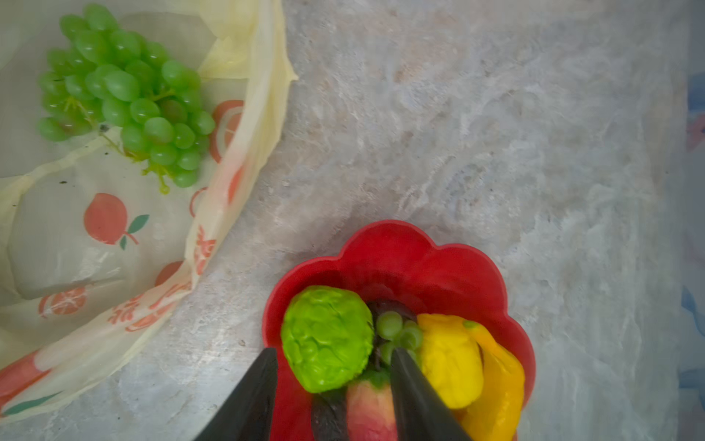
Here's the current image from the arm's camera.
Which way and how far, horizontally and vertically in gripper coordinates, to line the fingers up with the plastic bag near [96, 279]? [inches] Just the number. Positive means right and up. (-8.4, -2.1)
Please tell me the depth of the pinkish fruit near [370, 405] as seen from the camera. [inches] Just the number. 7.0
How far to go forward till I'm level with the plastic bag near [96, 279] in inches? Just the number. 4.3
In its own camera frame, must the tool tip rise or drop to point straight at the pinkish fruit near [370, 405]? down
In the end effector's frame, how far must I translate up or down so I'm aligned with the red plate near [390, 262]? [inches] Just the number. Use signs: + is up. -2.1
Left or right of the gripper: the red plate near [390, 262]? right
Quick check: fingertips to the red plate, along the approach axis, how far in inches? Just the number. 5.4
